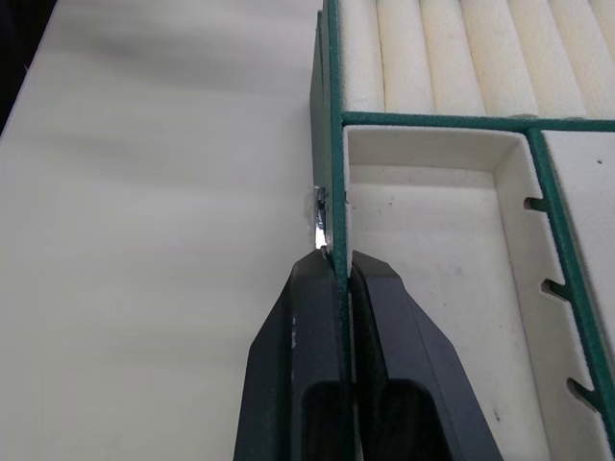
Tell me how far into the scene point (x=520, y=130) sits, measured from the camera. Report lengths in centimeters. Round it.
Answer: I'd estimate 12 centimeters.
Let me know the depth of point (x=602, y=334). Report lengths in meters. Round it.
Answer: Maybe 0.09 meters.
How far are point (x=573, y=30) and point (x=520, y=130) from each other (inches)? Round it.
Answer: About 2 inches.
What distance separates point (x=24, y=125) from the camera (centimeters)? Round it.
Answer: Roughly 21 centimeters from the viewpoint.
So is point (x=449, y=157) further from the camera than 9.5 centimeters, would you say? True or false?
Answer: true
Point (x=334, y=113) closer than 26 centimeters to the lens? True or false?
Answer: true
